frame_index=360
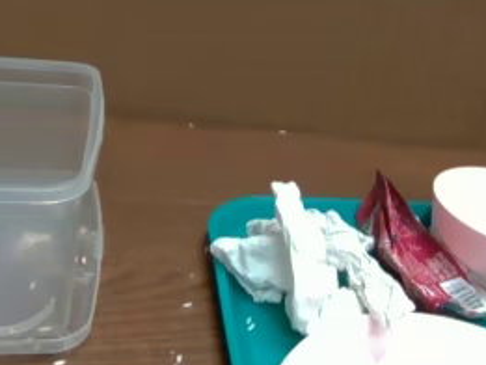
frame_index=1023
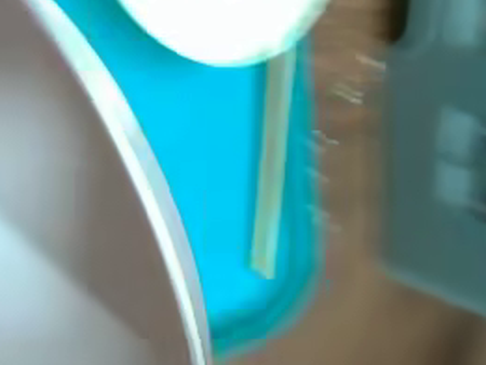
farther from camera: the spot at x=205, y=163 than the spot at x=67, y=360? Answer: yes
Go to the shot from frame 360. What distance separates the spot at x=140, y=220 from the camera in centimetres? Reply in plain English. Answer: I'd say 44.9 cm.
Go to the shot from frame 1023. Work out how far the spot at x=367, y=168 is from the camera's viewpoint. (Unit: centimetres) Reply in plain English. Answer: About 42.7 cm from the camera.
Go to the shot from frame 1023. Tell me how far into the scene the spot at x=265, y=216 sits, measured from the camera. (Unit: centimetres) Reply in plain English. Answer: 38.6 cm, roughly.
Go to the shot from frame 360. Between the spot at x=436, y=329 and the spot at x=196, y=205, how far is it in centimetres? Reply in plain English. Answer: Somewhere around 21.1 cm.
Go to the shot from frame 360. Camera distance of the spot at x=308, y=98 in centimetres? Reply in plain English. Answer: Maybe 61.7 cm.
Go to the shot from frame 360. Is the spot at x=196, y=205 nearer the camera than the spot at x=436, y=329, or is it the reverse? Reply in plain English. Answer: The spot at x=436, y=329, I think.
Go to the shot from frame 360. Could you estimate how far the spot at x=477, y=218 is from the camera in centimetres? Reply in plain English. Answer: Roughly 46.4 cm.
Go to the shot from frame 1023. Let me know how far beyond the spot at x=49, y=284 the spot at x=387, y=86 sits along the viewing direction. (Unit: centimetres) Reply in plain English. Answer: Roughly 28.3 cm farther from the camera.
